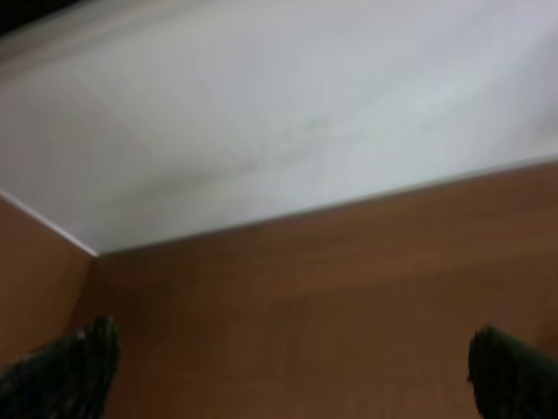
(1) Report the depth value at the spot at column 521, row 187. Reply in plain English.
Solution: I'd estimate 20.3 inches.
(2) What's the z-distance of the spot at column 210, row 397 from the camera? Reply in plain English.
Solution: It's roughly 20.2 inches from the lens.
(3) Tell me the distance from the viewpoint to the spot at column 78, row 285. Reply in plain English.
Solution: Roughly 29.8 inches from the viewpoint.
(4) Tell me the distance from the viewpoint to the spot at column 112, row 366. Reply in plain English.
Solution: Somewhere near 3.8 inches.
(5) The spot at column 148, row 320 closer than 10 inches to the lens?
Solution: Nope.
